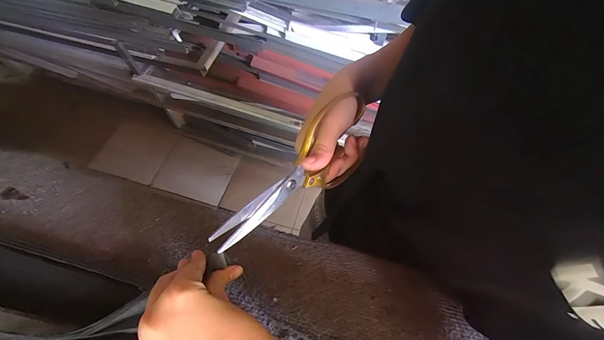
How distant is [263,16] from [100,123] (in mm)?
1151

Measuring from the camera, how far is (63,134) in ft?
4.971

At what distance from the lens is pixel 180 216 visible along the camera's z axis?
1.155 feet

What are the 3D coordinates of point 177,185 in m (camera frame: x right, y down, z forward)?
(-0.670, 0.085, 1.500)

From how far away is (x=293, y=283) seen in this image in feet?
1.028

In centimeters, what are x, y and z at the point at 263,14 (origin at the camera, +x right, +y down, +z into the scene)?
(-14.0, -56.6, 101.5)

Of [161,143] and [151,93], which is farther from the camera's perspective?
[161,143]

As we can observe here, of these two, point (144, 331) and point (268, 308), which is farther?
point (268, 308)

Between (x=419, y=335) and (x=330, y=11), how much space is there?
972mm

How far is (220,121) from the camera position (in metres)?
1.276

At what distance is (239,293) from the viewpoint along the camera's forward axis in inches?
12.04

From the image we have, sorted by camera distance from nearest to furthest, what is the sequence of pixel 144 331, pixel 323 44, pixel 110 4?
pixel 144 331, pixel 110 4, pixel 323 44

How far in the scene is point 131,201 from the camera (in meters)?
0.361

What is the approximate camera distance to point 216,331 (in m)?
0.174

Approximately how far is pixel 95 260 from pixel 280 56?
0.870 meters

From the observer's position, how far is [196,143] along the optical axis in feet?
5.212

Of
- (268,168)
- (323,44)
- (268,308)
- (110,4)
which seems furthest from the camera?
(268,168)

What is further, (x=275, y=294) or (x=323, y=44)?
(x=323, y=44)

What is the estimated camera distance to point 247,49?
105.5 centimetres

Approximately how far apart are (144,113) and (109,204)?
4.584 ft

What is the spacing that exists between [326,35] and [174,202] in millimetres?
910

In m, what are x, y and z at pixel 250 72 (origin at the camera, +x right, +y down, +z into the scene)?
(-0.194, -0.367, 1.052)

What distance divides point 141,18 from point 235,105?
0.395 m
